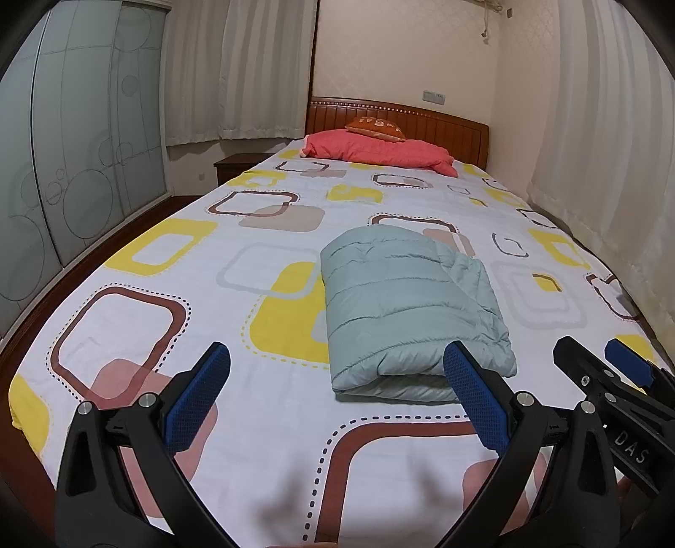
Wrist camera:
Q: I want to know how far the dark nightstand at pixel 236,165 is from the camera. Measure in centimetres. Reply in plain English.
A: I'd estimate 158.7 cm.
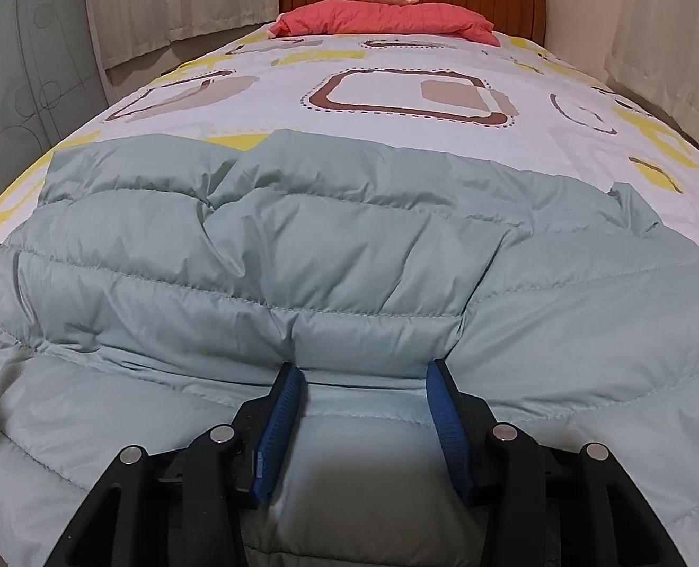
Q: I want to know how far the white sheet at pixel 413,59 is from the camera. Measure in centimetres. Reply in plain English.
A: I'd estimate 53.6 cm.
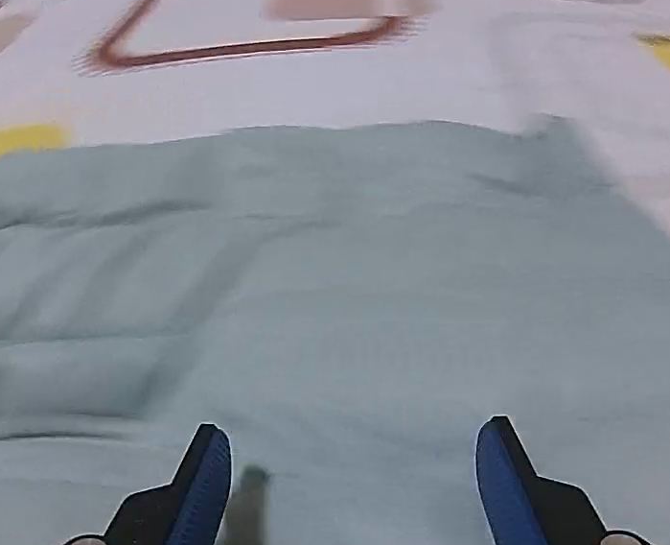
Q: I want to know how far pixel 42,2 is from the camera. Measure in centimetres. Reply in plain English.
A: I'd estimate 56.3 cm.
